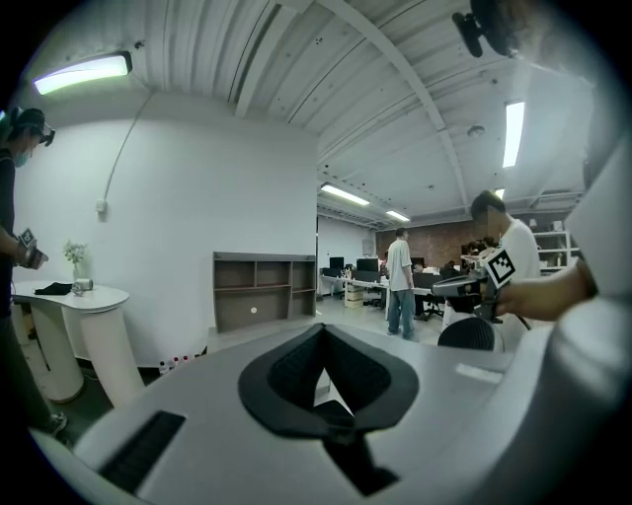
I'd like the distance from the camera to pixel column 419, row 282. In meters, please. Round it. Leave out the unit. 2.3
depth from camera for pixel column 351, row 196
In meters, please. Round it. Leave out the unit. 2.7
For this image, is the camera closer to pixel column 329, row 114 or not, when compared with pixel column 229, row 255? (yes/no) No.
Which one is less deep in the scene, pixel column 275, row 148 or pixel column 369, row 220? pixel column 275, row 148
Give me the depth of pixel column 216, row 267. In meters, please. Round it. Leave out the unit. 1.0
